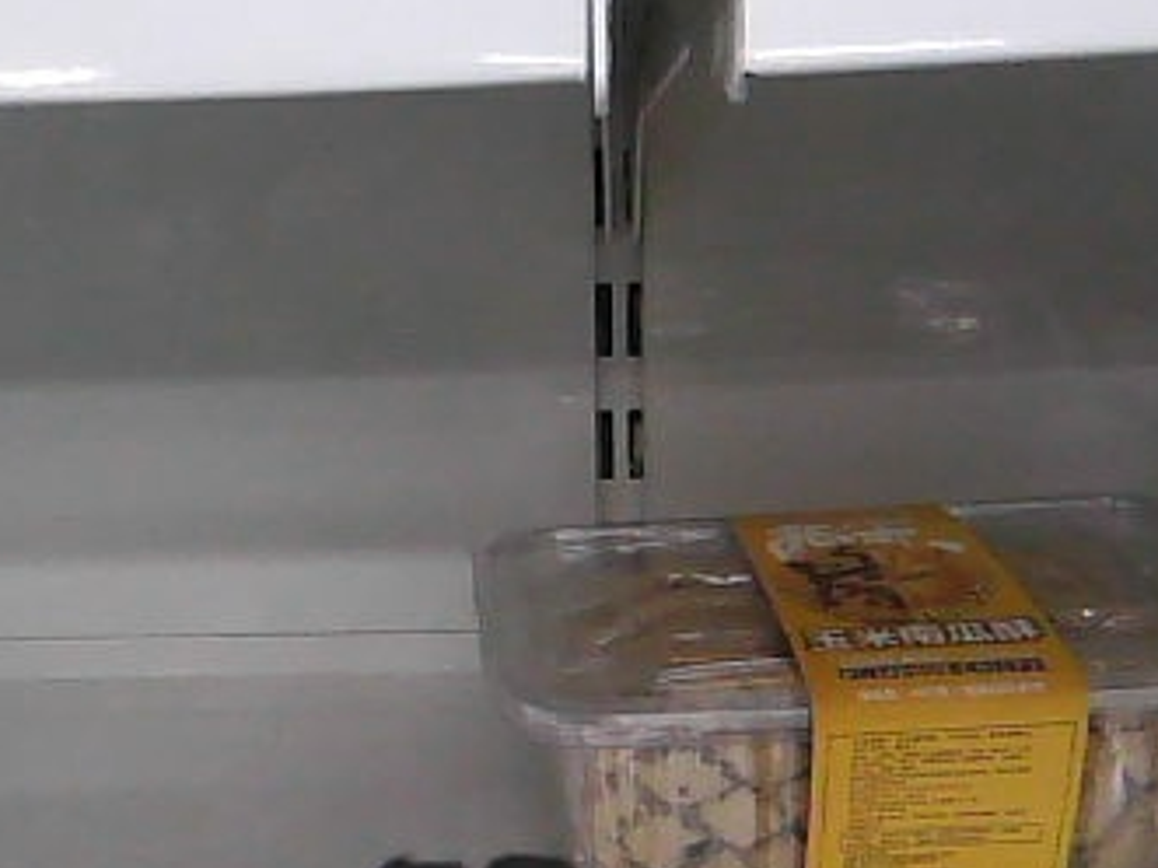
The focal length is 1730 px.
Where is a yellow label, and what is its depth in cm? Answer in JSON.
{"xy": [942, 680], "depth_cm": 46.7}
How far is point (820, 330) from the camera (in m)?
0.637
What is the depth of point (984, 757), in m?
0.468
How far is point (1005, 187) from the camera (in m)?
0.614
